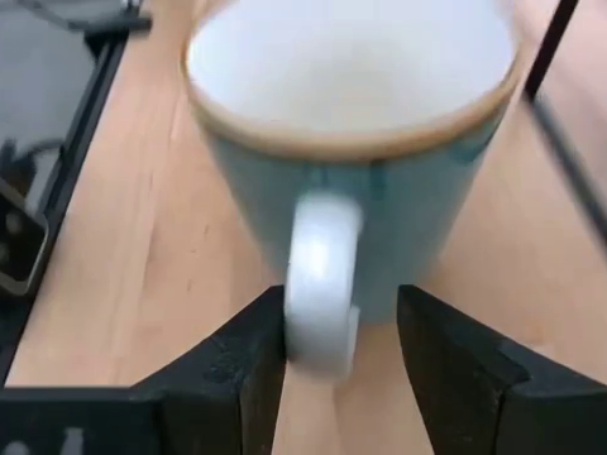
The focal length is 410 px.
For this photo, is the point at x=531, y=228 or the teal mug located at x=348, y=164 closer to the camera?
Should be the teal mug located at x=348, y=164.
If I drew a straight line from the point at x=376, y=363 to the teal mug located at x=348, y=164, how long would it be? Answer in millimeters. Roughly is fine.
I'd say 109mm.
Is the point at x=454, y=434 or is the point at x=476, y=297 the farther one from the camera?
the point at x=476, y=297
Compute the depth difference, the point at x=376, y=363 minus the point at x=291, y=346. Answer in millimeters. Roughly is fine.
83mm farther.
